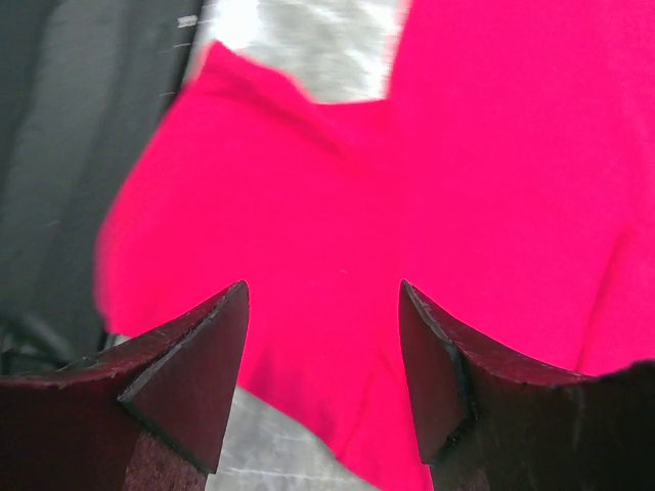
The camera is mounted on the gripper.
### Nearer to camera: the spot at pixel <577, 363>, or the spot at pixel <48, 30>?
the spot at pixel <48, 30>

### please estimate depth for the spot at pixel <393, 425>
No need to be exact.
0.24m

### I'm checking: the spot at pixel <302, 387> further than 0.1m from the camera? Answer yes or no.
yes

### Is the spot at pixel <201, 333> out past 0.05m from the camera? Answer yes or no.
yes

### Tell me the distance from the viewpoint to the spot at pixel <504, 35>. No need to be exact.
0.25m

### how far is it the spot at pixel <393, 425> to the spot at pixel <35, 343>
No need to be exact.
0.21m

